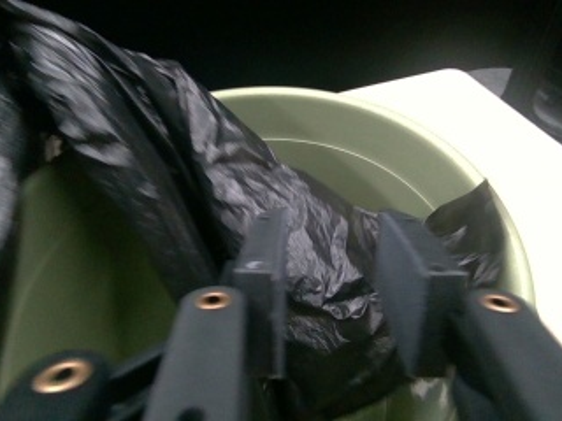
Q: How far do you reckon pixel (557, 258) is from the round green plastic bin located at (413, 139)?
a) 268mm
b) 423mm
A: a
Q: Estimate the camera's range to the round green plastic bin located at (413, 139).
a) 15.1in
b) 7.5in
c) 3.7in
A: b
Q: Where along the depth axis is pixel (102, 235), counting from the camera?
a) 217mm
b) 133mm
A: a
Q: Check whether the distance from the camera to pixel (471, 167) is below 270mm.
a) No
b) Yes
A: b
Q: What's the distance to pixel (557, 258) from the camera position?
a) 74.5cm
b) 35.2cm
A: b
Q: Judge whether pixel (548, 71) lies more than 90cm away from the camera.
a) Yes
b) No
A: a
